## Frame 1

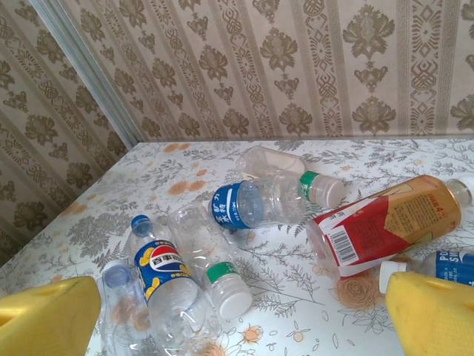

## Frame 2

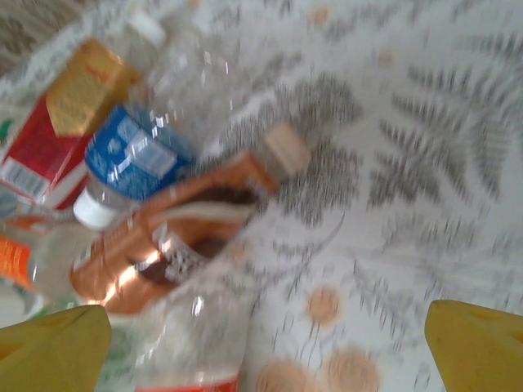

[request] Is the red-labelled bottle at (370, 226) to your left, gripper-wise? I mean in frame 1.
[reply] no
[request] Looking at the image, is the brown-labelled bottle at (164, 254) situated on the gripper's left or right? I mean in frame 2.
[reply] left
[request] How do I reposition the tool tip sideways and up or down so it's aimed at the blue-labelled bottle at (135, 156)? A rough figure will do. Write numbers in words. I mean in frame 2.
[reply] left by eighty-four millimetres, then up by seven millimetres
